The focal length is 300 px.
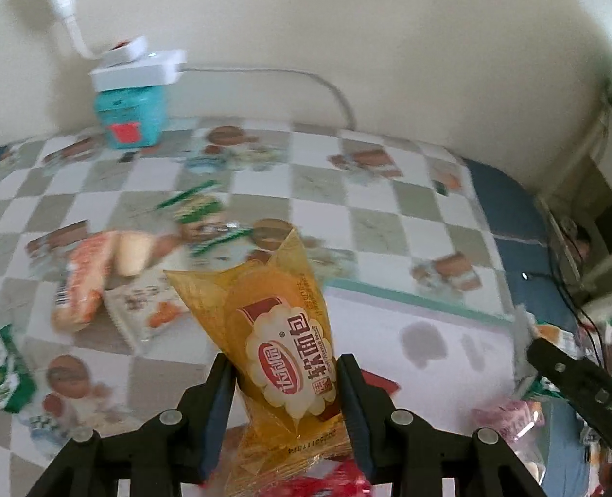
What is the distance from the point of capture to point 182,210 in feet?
0.884

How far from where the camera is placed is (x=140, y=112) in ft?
0.965

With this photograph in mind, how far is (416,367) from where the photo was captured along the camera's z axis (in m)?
0.247

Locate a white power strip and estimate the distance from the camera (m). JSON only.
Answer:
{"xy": [137, 67], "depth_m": 0.253}

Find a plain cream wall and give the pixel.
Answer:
(381, 15)

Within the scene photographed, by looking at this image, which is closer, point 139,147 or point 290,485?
point 290,485

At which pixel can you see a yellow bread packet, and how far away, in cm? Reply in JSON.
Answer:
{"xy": [278, 340], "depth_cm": 10.0}

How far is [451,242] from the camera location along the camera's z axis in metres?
0.343

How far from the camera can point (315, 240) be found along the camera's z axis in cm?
30.6

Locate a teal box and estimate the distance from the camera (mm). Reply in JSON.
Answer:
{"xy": [133, 116], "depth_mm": 294}

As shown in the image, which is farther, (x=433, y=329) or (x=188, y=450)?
(x=433, y=329)

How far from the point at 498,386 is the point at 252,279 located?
0.977 feet

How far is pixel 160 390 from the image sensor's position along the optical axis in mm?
198

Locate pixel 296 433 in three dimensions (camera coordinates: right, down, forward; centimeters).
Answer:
(-0.2, 6.6, 9.3)

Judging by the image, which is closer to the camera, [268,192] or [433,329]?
[433,329]

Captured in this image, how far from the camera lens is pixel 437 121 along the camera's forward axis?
16.51 inches

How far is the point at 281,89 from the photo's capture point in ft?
1.227

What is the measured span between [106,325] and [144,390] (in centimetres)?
7.0

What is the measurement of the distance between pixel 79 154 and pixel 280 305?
1.369 ft

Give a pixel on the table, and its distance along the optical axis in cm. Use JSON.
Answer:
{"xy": [381, 184], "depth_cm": 37.3}

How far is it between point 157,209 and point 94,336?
5.88 inches

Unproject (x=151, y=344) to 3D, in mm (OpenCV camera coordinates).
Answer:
(-130, 79, 217)
